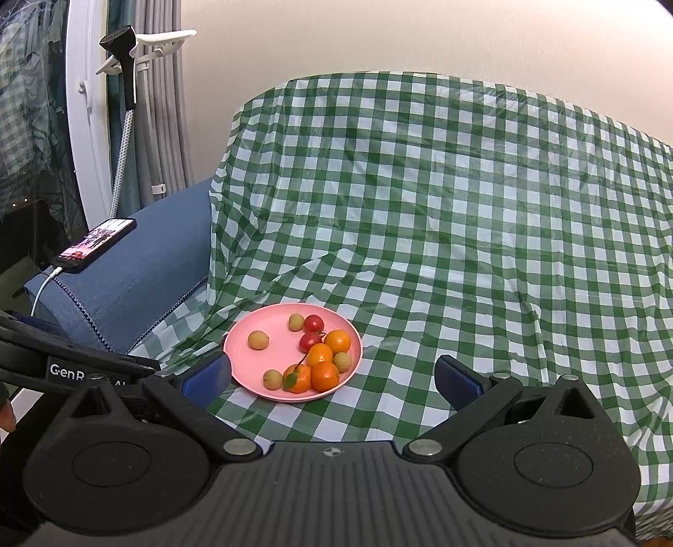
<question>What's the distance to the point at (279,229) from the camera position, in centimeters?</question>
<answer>71.8 cm</answer>
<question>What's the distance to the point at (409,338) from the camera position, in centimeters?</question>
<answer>49.0 cm</answer>
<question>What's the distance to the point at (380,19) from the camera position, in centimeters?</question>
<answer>68.5 cm</answer>
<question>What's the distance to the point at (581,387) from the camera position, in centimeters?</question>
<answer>6.9 cm</answer>
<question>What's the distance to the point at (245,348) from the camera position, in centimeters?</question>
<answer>45.5 cm</answer>
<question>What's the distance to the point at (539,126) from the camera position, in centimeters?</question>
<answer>59.5 cm</answer>
